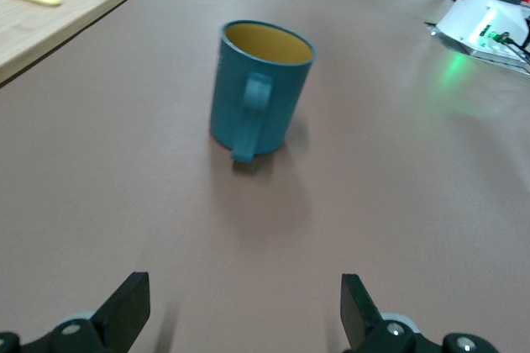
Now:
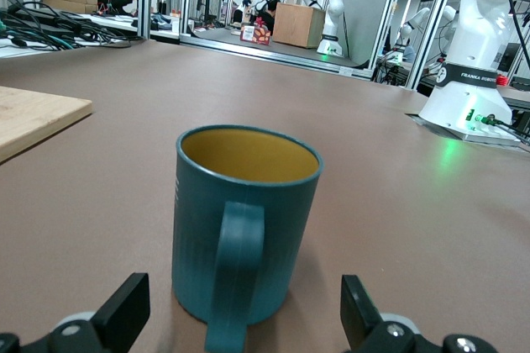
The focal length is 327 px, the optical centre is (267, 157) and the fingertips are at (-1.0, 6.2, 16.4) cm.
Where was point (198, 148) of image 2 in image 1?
[235, 35]
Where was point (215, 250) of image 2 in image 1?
[240, 103]
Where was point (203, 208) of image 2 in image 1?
[235, 75]
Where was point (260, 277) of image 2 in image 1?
[266, 123]
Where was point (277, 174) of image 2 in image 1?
[284, 58]
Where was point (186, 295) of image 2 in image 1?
[219, 131]
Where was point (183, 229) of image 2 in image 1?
[221, 88]
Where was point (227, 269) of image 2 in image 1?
[248, 109]
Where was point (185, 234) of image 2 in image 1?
[222, 91]
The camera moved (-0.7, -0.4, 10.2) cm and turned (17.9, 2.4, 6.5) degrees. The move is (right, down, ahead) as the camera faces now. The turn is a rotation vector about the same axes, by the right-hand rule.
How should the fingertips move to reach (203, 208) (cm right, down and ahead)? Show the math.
In image 1: (235, 75)
Lens distortion: small
Without the rotation = (235, 75) rotated by (-17.9, -2.4, -6.5) degrees = (219, 183)
Parallax in y = 183 − 208 = -25 px
Pixels from centre = 183 − 157 = 26 px
Depth = (focal length × move down − pixels from centre × move ahead) / parallax = (327 × (-0.4) − 26 × 10.2) / (-25) = (-130.8 − 265.2) / (-25) = -396 / (-25) = 15.8 cm
Right of the camera = (x − centre x) × depth / focal length = (203 − 267) × 15.8 / 327 = -3.1 cm
Down from the camera = (y − centre y) × depth / focal length = (208 − 157) × 15.8 / 327 = 2.5 cm
From the fingertips = (right, down, depth) − fingertips = (-3.1, 2.5, 15.8) − (-1.0, 6.2, 16.4) = (-2.1, -3.7, -0.6) cm
Between the fingers? no
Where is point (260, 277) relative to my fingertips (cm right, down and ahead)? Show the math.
In image 1: (266, 123)
Lens distortion: small
Without the rotation = (266, 123) rotated by (-17.9, -2.4, -6.5) degrees = (254, 227)
Parallax in y = 227 − 277 = -50 px
Pixels from centre = 227 − 157 = 70 px
Depth = (focal length × move down − pixels from centre × move ahead) / parallax = (327 × (-0.4) − 70 × 10.2) / (-50) = (-130.8 − 714) / (-50) = -844.8 / (-50) = 16.9 cm
Right of the camera = (x − centre x) × depth / focal length = (260 − 267) × 16.9 / 327 = -0.4 cm
Down from the camera = (y − centre y) × depth / focal length = (277 − 157) × 16.9 / 327 = 6.2 cm
From the fingertips = (right, down, depth) − fingertips = (-0.4, 6.2, 16.9) − (-1.0, 6.2, 16.4) = (0.6, 0.0, 0.5) cm
Between the fingers? yes
